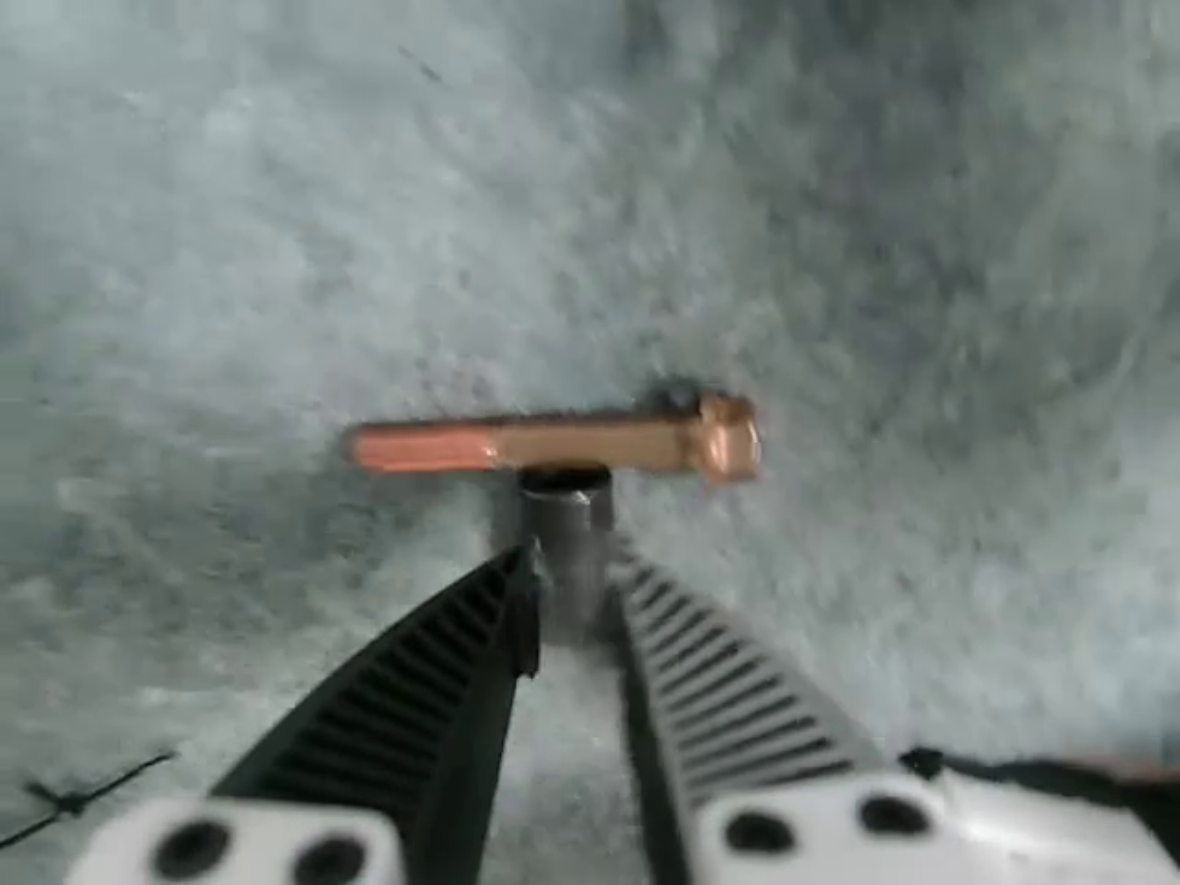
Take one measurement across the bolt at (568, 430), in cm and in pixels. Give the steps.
True size ≈ 7.5 cm
Edges: (366, 424), (759, 436)
Size in pixels = sqrt((759 - 366)^2 + (436 - 424)^2) = 393 px
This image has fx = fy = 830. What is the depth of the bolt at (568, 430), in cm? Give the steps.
Distance = focal length * true size / size in pixels = 830 * 7.5 / 393 = 15.8 cm
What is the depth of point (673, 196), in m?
0.143
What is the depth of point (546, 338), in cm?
15.4
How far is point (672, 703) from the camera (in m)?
0.093
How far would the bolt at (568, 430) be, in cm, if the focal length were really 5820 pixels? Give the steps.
Distance = focal length * true size / size in pixels = 5820 * 7.5 / 393 = 111.1 cm
